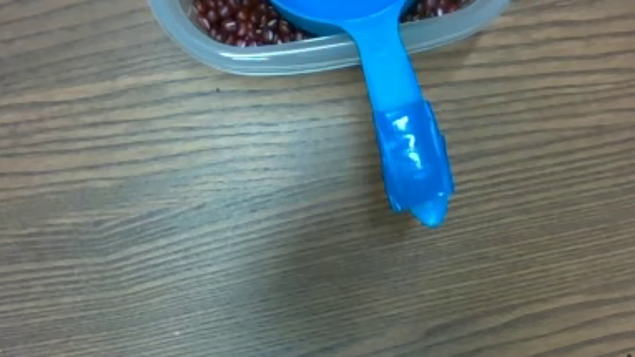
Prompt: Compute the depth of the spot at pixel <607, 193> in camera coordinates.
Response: About 29.9 centimeters.

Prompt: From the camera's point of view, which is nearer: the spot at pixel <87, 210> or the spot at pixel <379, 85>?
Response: The spot at pixel <379, 85>.

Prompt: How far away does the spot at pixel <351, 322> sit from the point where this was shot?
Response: About 29.7 centimeters.

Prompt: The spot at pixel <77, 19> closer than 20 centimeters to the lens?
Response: No.

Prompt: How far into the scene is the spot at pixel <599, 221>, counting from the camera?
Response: About 29.9 centimeters.

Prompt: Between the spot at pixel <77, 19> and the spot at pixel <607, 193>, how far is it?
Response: About 30.4 centimeters.

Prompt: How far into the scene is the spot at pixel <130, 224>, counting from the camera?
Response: About 29.3 centimeters.

